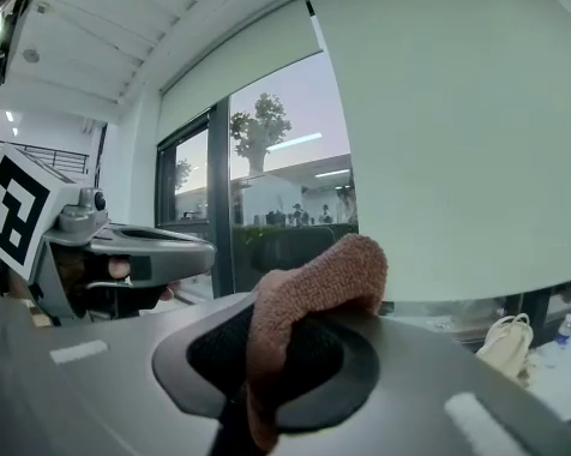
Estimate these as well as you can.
### Estimate how far pixel (343, 109) lies from pixel (211, 103) in the physical scene. Report lengths in inches. A rough figure will do.
37 inches.

### Tell me how far into the scene pixel (139, 199) sits, measured from the camera. Report lengths in inches. A rough figure will do.
57 inches.

### Please report the distance between the lens and pixel (223, 197). Report lengths in inches. A rough figure will do.
46 inches.

### Can you tell me whether pixel (174, 303) or pixel (343, 109) is closer to the camera?
Pixel (343, 109).

